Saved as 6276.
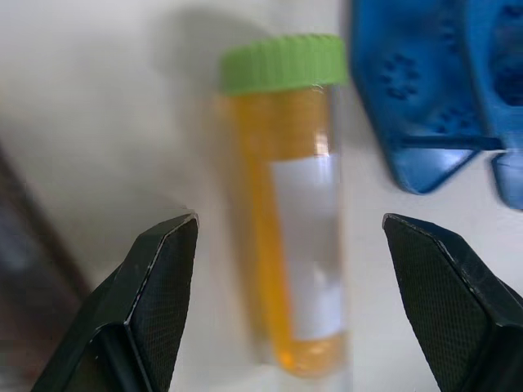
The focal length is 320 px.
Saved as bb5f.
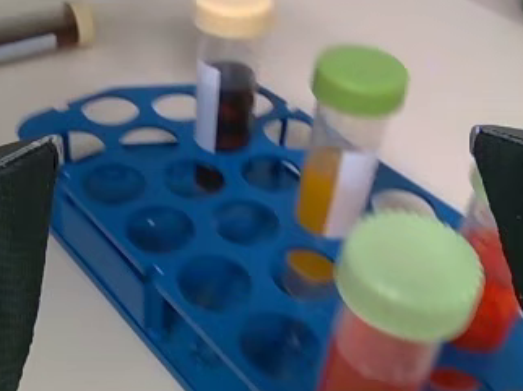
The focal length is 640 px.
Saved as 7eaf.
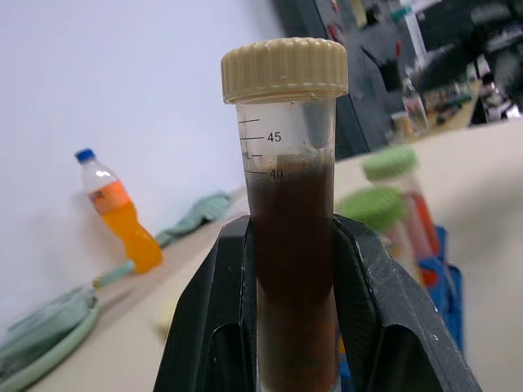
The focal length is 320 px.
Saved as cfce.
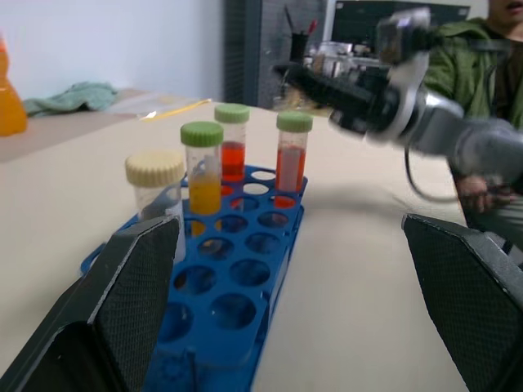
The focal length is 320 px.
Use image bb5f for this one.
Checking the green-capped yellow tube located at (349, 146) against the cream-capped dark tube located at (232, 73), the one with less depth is the green-capped yellow tube.
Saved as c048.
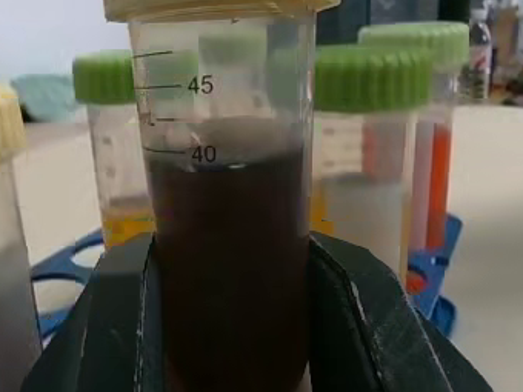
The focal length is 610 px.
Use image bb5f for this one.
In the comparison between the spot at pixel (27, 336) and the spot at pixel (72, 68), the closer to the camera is the spot at pixel (27, 336).
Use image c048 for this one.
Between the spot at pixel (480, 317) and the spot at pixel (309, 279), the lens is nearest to the spot at pixel (309, 279).
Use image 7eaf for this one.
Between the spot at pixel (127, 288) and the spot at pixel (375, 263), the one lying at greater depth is the spot at pixel (127, 288).
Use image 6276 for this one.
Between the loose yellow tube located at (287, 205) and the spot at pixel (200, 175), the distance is 32 millimeters.
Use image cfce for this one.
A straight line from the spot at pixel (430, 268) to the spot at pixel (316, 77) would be 252 millimeters long.
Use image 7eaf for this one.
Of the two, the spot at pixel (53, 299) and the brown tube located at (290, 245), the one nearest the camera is the brown tube located at (290, 245).
